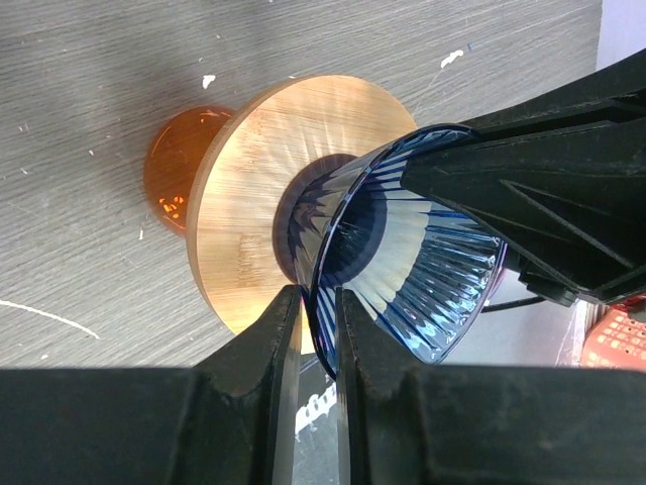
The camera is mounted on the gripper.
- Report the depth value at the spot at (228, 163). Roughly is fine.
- Depth: 15 centimeters.
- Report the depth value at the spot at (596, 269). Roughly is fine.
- Depth: 14 centimeters.
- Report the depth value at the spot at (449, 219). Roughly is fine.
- Depth: 19 centimeters.
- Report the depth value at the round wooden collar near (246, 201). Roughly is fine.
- Depth: 16 centimeters.
